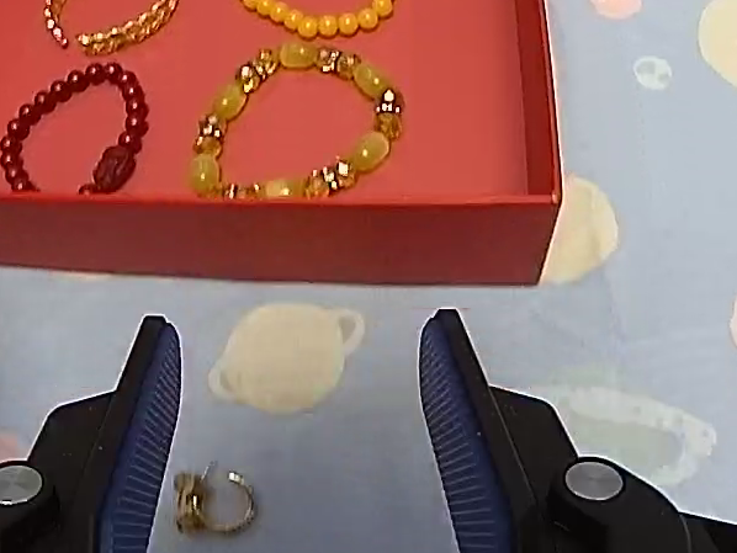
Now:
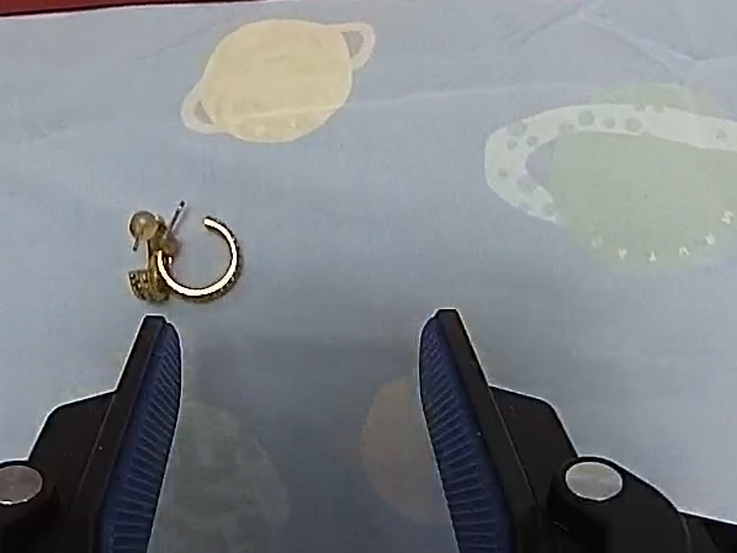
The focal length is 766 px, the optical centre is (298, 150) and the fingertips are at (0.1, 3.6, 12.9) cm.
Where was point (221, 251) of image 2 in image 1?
[242, 498]
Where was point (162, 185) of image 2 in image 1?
[194, 441]
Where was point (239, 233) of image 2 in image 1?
[255, 484]
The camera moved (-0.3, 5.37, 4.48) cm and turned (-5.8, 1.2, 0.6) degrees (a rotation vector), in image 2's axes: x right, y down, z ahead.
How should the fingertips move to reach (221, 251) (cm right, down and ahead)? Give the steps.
In image 1: (242, 498)
Lens distortion: too large to triangulate
Estimated depth: about 15.5 cm
Right of the camera = (x - centre x) * depth / focal length = (221 - 298) * 15.5 / 766 = -1.6 cm
Down from the camera = (y - centre y) * depth / focal length = (251 - 150) * 15.5 / 766 = 2.0 cm
From the fingertips = (right, down, depth) - fingertips = (-1.6, 2.0, 15.5) - (0.1, 3.6, 12.9) = (-1.7, -1.6, 2.6) cm
Between the fingers? no
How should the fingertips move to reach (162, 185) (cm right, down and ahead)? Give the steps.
In image 1: (194, 441)
Lens distortion: too large to triangulate
Estimated depth: about 16.6 cm
Right of the camera = (x - centre x) * depth / focal length = (162 - 298) * 16.6 / 766 = -2.9 cm
Down from the camera = (y - centre y) * depth / focal length = (185 - 150) * 16.6 / 766 = 0.8 cm
From the fingertips = (right, down, depth) - fingertips = (-2.9, 0.8, 16.6) - (0.1, 3.6, 12.9) = (-3.0, -2.8, 3.7) cm
Between the fingers? no
